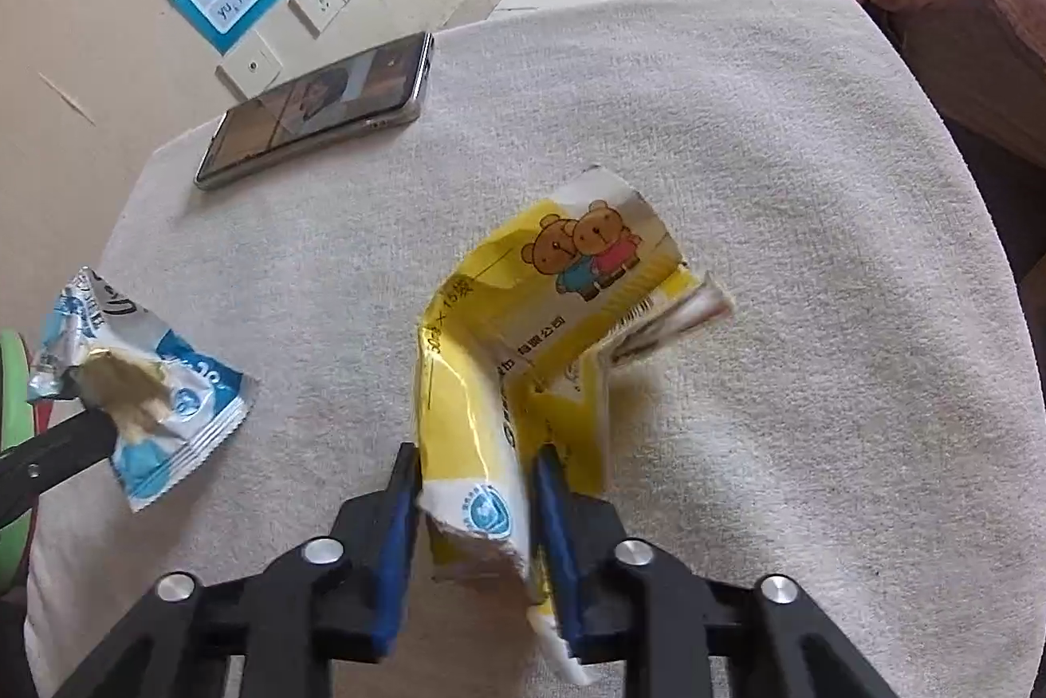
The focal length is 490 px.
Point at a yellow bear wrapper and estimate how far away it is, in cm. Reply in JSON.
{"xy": [524, 330], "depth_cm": 11.6}
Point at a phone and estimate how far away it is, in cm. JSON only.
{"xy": [374, 88], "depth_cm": 22.9}
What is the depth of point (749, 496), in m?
0.112
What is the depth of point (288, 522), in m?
0.160
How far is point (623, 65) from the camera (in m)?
0.187
